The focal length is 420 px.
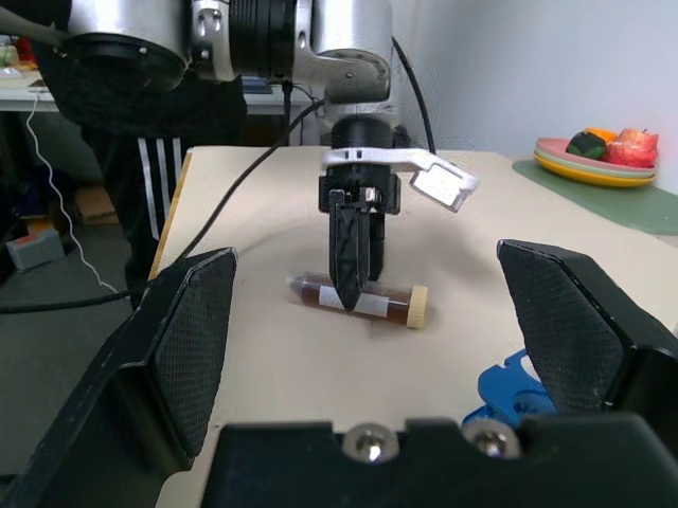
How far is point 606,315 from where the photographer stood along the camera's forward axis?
66 millimetres

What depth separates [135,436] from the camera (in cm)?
6.2

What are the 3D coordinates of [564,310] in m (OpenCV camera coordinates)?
(0.042, 0.010, 0.076)

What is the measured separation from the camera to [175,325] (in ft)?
0.22

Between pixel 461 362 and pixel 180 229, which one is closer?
pixel 461 362

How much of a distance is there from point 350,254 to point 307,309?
0.07 m

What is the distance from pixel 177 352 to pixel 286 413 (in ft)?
0.64

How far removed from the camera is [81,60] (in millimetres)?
238

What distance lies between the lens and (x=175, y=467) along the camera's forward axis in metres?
0.07

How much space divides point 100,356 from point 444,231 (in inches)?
17.46

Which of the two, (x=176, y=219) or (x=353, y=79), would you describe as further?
(x=176, y=219)

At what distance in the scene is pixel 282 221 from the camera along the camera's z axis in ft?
1.54

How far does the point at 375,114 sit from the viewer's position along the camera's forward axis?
30.8cm

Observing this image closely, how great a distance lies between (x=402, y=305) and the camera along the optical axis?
31.0 centimetres

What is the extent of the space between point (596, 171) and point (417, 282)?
1.516 ft

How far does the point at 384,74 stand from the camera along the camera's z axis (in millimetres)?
278

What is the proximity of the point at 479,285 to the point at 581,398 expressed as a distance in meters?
0.32

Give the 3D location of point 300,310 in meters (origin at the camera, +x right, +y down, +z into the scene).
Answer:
(-0.028, 0.045, 0.332)

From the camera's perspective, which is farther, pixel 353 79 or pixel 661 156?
pixel 661 156

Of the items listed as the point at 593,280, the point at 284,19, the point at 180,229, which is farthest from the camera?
the point at 180,229

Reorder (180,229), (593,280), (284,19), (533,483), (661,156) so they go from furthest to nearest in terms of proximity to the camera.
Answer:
(661,156), (180,229), (284,19), (593,280), (533,483)

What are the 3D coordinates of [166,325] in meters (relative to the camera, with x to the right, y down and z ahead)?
(-0.027, 0.011, 0.066)

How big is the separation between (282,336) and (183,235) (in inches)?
7.47
